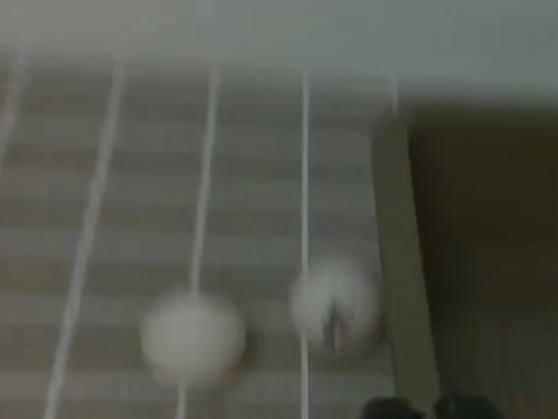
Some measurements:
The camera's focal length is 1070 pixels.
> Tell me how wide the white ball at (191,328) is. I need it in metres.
Roughly 0.040 metres.
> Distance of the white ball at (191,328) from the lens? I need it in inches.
Roughly 16.6 inches.
